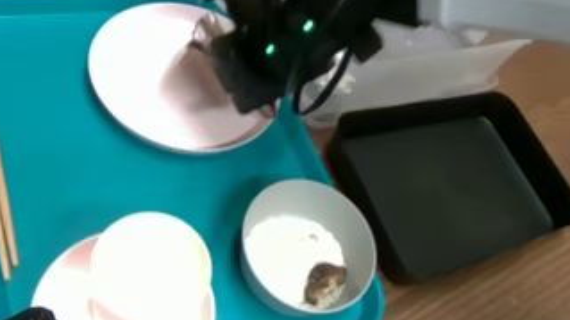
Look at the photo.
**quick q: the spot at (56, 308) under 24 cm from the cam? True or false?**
False.

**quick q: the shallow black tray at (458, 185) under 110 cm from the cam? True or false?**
True.

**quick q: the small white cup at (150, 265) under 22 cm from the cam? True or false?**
False.

